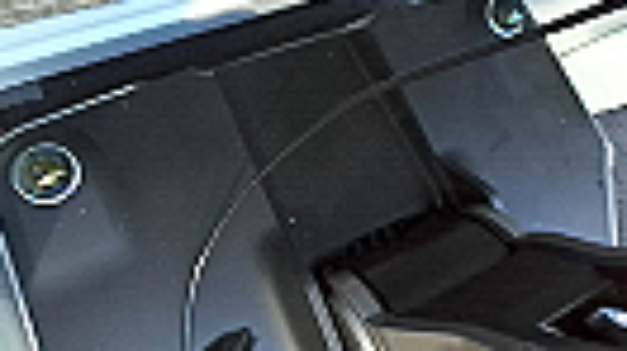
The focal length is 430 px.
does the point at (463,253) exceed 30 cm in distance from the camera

Yes

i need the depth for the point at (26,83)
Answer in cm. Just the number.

62.2

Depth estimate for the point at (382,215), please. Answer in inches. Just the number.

18.8

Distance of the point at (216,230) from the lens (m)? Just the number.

0.399

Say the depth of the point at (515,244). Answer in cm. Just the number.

36.5

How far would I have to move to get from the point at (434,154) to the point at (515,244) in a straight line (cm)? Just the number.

15.3

